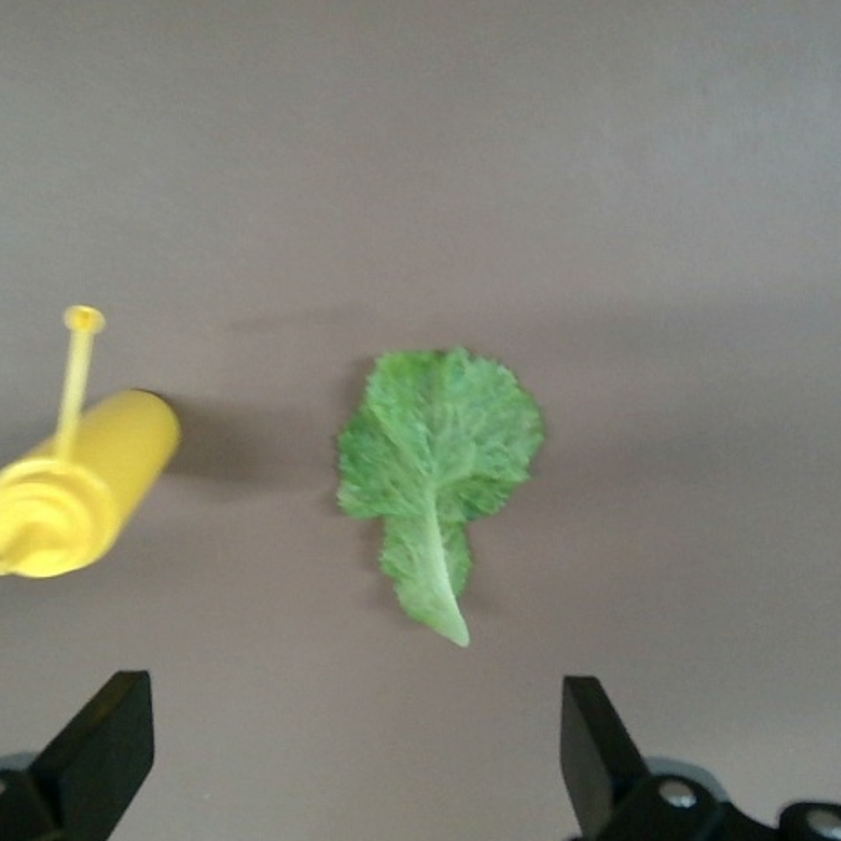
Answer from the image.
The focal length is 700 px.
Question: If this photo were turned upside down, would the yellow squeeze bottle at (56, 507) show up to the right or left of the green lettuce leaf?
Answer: right

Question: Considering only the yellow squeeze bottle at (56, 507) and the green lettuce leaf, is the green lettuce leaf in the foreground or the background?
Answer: the background

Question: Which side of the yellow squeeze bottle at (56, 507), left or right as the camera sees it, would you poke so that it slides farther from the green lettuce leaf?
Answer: right

